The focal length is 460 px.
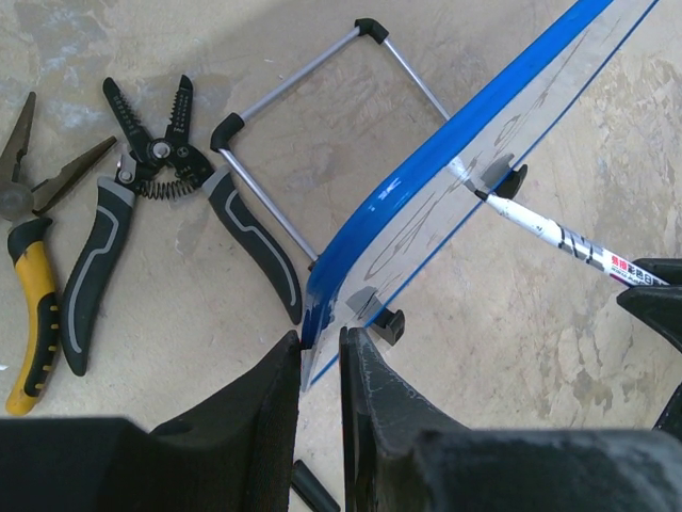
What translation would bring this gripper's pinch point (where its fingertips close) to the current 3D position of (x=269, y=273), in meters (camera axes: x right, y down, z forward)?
(-0.039, -0.015, 0.132)

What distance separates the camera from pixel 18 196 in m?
0.233

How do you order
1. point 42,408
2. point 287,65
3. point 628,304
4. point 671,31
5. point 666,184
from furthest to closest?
point 671,31
point 666,184
point 287,65
point 42,408
point 628,304

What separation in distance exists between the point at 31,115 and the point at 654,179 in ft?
1.652

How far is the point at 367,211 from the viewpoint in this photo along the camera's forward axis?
3.23 inches

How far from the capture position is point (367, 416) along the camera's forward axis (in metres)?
0.082

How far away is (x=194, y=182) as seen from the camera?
0.895 feet

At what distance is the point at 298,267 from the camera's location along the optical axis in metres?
0.294

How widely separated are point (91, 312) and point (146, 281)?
32 mm

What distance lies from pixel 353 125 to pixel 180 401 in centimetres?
20.8

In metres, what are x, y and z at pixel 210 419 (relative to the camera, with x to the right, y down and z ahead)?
(-0.022, 0.028, 0.079)

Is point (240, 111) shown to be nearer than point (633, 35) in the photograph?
Yes

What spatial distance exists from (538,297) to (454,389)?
0.349 feet

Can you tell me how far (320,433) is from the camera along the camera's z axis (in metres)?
0.287

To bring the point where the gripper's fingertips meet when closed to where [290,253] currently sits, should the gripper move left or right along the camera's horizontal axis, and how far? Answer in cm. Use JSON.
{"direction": "left", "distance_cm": 2.8}

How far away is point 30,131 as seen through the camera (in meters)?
0.248

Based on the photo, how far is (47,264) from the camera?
235 mm

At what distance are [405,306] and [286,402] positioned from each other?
235 millimetres

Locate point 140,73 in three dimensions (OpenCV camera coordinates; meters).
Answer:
(-0.118, -0.108, 0.272)

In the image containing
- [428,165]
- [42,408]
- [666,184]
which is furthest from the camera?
[666,184]

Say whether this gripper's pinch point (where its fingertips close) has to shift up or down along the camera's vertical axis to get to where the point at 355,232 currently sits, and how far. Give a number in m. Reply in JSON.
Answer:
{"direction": "up", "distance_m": 0.030}

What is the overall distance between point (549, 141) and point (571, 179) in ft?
0.128

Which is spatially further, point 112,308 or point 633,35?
point 633,35

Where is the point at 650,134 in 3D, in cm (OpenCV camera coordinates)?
(30.3, -11.8, 43.7)

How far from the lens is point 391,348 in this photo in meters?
0.310

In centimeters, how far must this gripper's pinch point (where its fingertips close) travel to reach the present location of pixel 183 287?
14.8

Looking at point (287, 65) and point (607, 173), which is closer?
point (287, 65)
